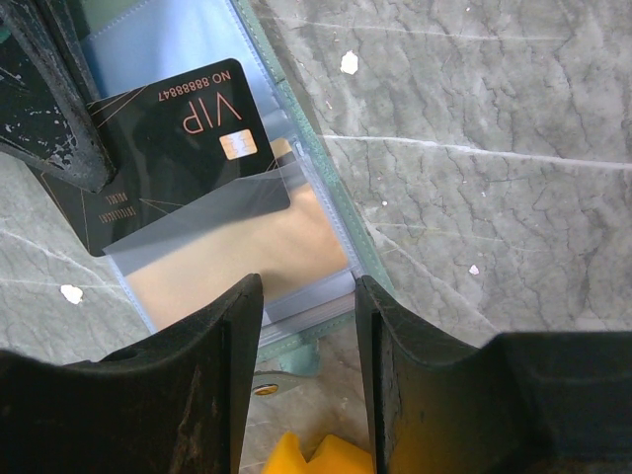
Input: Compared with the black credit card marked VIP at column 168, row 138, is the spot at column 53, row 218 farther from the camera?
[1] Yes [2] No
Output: [1] Yes
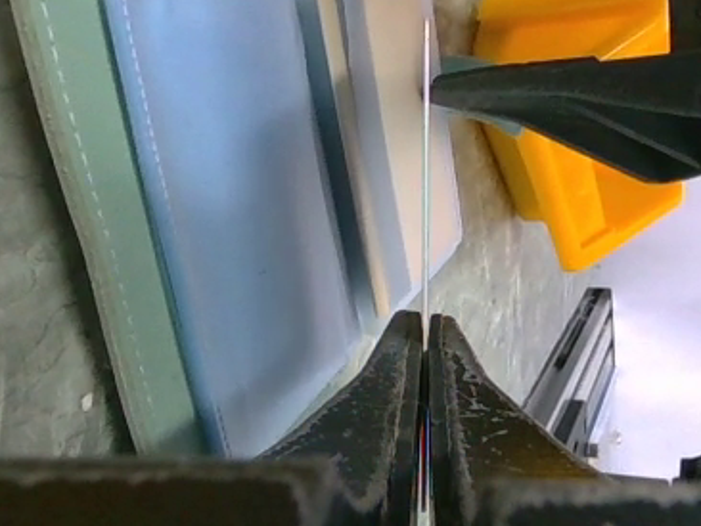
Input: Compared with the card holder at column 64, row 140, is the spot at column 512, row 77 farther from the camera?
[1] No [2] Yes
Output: [2] Yes
